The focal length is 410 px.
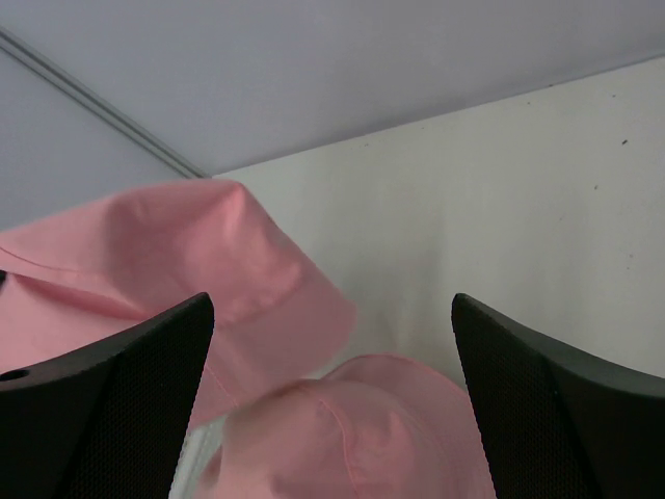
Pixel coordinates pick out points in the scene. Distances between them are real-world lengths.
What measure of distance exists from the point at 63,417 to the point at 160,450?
4.4cm

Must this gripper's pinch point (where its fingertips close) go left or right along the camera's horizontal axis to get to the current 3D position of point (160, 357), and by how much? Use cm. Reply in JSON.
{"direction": "left", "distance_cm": 4.4}

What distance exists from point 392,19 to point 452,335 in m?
0.416

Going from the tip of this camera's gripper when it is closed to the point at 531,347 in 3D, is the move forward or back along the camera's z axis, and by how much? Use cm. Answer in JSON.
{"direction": "back", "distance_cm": 5.7}

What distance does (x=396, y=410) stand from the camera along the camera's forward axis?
0.935ft

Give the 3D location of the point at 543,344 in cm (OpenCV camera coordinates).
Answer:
(4.9, 2.2, 9.6)

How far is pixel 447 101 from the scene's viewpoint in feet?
2.103

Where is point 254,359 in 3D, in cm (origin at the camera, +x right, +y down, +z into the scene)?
(-5.3, 6.8, 25.8)

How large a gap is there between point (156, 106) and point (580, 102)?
749 mm

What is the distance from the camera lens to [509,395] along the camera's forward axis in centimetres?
10.1

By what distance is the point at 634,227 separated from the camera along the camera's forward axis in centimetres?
41.0

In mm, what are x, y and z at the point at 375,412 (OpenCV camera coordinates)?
(26, 109, 275)

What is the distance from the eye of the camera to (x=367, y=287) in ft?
1.892

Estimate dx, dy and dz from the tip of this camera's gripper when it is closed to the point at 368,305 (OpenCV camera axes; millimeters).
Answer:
(44, 56, 411)

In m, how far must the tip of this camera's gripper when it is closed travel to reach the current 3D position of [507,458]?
0.074

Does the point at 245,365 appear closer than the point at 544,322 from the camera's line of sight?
Yes

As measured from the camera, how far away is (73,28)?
2.216 feet

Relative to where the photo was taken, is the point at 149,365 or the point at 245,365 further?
the point at 245,365

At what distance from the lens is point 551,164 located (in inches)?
19.53

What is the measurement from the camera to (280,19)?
574mm

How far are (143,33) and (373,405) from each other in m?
0.681

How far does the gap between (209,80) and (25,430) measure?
0.759 m

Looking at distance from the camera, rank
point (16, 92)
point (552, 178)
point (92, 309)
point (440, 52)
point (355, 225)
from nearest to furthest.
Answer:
point (92, 309), point (552, 178), point (440, 52), point (355, 225), point (16, 92)

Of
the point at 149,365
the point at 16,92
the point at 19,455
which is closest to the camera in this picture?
the point at 19,455

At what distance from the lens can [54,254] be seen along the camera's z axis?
0.744ft

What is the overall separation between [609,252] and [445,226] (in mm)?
193

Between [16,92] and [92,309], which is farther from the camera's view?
[16,92]
